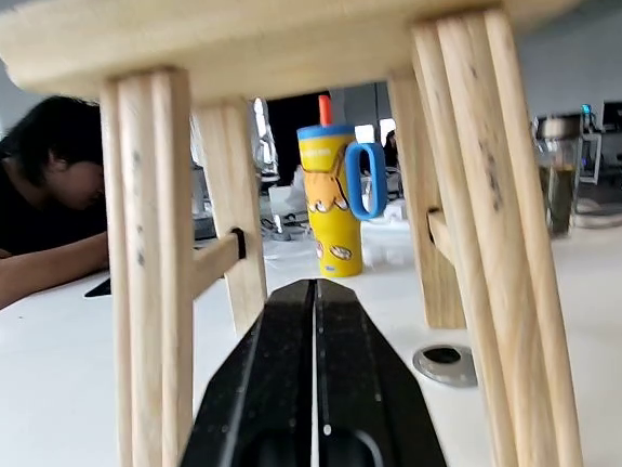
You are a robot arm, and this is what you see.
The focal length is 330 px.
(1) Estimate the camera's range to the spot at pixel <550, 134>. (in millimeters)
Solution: 529 mm
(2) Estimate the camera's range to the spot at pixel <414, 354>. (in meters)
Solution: 0.271 m
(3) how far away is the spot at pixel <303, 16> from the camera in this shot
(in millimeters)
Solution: 109 mm
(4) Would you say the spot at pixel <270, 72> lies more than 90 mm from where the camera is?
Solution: yes
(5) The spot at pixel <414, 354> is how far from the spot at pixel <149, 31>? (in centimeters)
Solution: 27.1 cm
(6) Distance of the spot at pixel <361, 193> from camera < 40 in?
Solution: yes
